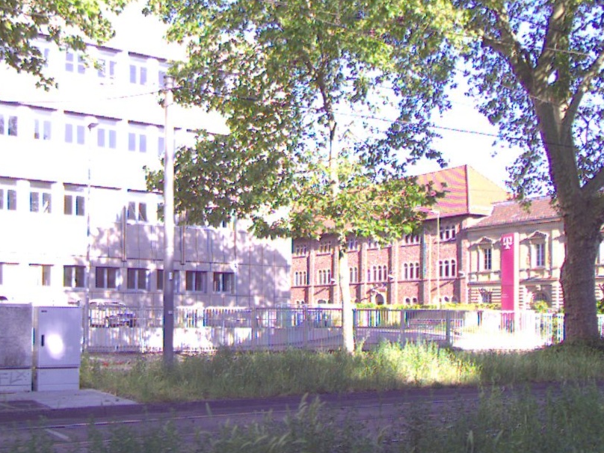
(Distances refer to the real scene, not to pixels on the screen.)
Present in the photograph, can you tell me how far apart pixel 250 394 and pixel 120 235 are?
38709 millimetres

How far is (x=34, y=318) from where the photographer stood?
495 inches

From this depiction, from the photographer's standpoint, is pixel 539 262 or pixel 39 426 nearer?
pixel 39 426

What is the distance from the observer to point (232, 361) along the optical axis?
14.4 metres

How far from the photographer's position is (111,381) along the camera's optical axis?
41.7ft

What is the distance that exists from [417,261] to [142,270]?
36843mm

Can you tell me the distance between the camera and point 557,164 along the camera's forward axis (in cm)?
2348

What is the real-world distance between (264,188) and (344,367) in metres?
5.64

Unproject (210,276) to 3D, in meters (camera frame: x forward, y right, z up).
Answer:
(54.09, -6.81, -3.47)

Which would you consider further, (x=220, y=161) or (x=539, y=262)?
(x=539, y=262)

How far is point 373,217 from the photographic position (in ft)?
62.3

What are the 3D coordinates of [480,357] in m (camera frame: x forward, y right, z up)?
(17.93, 4.09, -2.97)

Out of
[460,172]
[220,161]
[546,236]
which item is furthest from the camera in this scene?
[460,172]

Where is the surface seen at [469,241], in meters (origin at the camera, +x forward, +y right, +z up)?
(74.80, 15.71, -1.59)

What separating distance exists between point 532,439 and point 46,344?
9797 mm

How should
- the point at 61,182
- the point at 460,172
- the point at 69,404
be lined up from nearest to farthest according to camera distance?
the point at 69,404
the point at 61,182
the point at 460,172

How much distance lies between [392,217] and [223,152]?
459cm

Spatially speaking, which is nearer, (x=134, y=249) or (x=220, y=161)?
(x=220, y=161)

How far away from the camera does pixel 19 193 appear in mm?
45678

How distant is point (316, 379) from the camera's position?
14.0 meters

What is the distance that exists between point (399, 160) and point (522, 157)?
34.6ft

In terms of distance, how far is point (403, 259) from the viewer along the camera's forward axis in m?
81.0

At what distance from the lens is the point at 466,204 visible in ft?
247
